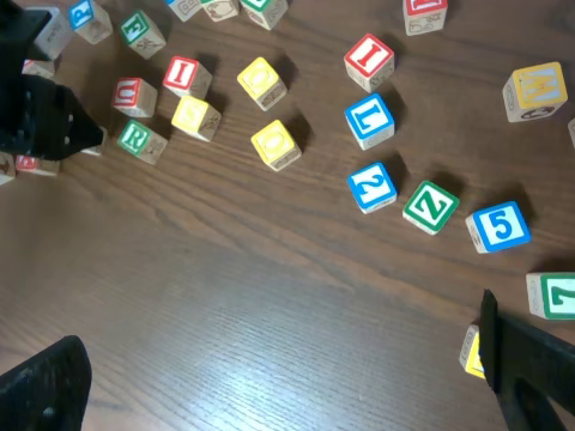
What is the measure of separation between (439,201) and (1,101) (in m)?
0.345

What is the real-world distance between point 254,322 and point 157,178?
0.174 metres

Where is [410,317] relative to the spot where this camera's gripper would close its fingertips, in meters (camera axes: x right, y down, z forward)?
(0.102, 0.047, 0.219)

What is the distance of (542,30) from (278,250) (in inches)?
10.96

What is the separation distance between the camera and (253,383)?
0.341m

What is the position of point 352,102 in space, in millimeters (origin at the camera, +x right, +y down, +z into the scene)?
(58, -101, 347)

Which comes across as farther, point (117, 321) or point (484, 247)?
point (117, 321)

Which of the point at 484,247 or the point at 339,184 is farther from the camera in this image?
the point at 339,184

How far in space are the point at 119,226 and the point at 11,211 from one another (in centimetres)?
15.6

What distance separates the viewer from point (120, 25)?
428mm

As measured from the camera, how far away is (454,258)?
1.018 feet

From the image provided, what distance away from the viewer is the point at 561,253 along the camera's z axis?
29.2cm

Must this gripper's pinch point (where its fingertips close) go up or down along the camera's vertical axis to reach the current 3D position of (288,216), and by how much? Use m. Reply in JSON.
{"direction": "up", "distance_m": 0.034}

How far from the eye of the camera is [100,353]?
386 mm

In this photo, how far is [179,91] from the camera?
365 millimetres

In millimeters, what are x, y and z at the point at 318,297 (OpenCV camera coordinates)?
(26, 70, 335)

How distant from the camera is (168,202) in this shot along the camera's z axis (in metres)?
0.385

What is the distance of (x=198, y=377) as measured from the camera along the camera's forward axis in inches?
13.97

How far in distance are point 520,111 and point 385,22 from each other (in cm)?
14.0

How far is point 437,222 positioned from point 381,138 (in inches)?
3.32

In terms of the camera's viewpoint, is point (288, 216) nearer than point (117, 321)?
Yes

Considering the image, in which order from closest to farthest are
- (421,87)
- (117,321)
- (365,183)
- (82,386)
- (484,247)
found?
(82,386), (484,247), (365,183), (421,87), (117,321)

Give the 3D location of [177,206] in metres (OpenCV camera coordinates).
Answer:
(-0.109, -0.009, 0.382)

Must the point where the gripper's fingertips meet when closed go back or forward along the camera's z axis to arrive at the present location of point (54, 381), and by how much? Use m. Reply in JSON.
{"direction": "back", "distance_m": 0.018}

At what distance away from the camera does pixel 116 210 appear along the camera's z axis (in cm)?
40.0

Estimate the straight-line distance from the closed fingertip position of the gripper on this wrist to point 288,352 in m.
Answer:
0.255

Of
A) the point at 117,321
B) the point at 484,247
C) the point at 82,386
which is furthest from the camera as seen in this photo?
the point at 117,321
